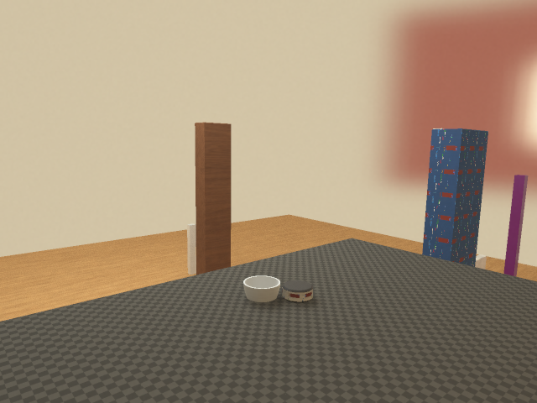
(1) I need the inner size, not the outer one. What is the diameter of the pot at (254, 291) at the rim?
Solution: 9.5 centimeters.
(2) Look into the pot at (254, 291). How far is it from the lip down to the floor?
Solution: 3.8 centimeters.
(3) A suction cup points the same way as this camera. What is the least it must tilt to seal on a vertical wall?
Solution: 8 deg.
